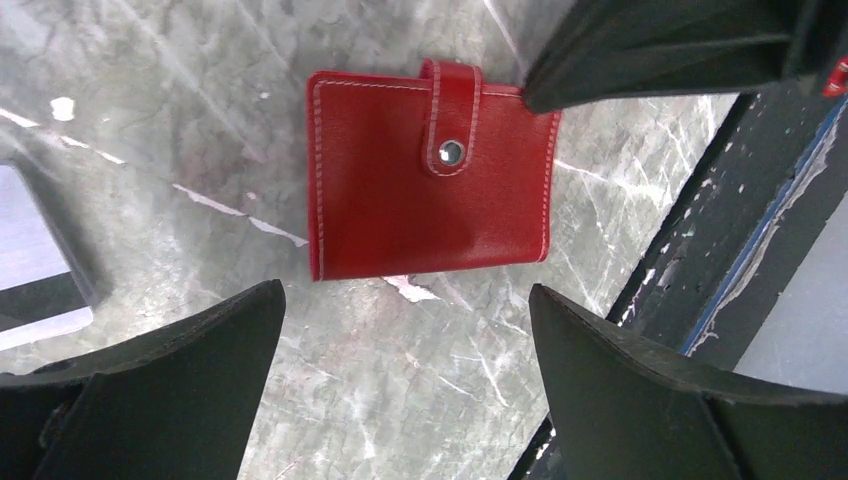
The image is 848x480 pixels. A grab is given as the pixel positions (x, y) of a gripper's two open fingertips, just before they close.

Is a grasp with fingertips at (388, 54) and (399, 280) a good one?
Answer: Yes

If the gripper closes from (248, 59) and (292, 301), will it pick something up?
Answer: No

